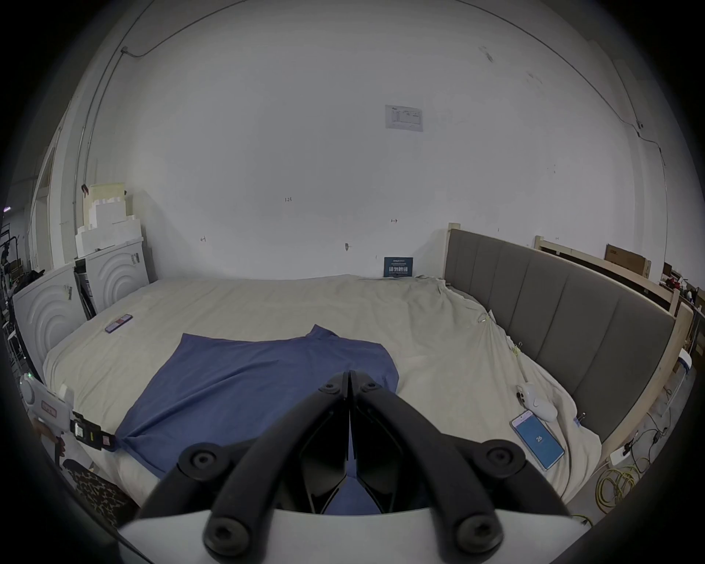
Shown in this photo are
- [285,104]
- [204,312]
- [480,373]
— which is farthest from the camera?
[285,104]

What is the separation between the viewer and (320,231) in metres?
1.174

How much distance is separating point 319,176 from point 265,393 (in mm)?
1080

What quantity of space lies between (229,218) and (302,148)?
61.7cm

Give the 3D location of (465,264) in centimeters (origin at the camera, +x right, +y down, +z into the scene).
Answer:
(52.7, -8.4, 88.3)

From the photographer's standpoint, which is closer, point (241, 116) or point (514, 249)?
point (514, 249)

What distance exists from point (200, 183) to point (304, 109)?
0.815 m

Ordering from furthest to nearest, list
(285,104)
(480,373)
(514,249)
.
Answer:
(285,104)
(514,249)
(480,373)

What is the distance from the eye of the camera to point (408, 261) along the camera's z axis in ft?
4.062

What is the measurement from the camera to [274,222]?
115.0 cm

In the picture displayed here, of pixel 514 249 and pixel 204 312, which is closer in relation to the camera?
pixel 514 249

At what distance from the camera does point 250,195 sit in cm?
109.0

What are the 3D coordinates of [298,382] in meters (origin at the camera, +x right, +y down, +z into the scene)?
(-0.128, 0.235, 0.446)

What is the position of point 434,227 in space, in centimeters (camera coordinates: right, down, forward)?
(49.4, -33.4, 117.0)

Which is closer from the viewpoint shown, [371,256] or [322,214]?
[322,214]

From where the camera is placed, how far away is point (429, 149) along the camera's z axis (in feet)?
3.329

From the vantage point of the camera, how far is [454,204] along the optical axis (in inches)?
44.18

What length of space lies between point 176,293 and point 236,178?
0.769m

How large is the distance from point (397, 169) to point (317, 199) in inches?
19.45

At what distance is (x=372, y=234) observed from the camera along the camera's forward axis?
1185 mm

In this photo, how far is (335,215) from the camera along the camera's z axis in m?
1.148

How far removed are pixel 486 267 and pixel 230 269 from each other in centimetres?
144.0

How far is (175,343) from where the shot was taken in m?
0.511
